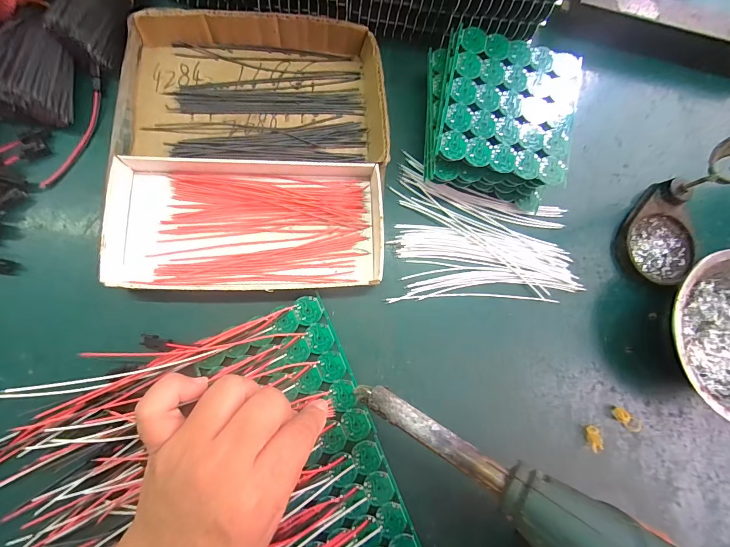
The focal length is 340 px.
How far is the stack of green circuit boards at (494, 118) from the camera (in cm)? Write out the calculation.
Edge pixels: (500, 34), (500, 199)
True size ≈ 13.2 cm
Apparent size = 199 − 34 = 165 px
Depth = focal length × true size ÷ apparent size = 340 × 13.2 ÷ 165 = 27.2 cm
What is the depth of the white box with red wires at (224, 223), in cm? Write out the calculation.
Edge pixels: (102, 221), (384, 230)
True size ≈ 20.8 cm
Apparent size = √((384 − 102)² + (230 − 221)²) = 282 px
Depth = focal length × true size ÷ apparent size = 340 × 20.8 ÷ 282 = 25.1 cm
